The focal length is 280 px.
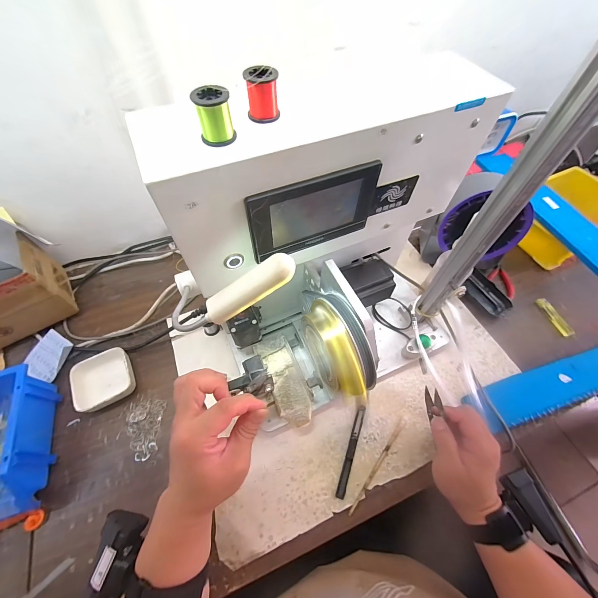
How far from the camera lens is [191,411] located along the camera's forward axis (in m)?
0.271

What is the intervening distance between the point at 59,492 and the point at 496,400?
65.7cm

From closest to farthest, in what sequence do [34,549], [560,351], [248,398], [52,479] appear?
[248,398] → [34,549] → [52,479] → [560,351]

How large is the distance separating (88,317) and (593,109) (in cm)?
72.8

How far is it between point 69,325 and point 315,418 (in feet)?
1.581

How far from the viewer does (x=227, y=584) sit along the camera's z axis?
0.342m

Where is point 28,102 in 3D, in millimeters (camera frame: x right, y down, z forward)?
(-358, -260, 374)

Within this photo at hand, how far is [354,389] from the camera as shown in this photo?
0.903 feet

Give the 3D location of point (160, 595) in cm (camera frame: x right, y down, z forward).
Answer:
(-13.1, 28.1, 26.8)

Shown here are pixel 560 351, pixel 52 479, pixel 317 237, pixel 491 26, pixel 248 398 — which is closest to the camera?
pixel 248 398

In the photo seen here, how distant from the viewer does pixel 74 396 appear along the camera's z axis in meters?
0.436

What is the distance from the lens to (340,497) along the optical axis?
0.385 metres

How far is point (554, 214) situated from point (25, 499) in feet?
3.174

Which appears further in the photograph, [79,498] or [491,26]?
[491,26]

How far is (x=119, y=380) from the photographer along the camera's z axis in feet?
1.513

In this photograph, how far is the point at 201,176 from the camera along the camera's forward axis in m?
0.211

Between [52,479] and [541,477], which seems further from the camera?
[541,477]

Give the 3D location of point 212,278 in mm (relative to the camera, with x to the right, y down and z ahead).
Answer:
(-93, -22, 303)

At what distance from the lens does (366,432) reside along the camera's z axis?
43.2 cm

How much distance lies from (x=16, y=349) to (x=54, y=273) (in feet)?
0.501

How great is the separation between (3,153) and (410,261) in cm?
71.0

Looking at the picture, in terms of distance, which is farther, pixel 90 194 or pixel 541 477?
pixel 541 477

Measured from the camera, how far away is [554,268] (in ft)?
1.930
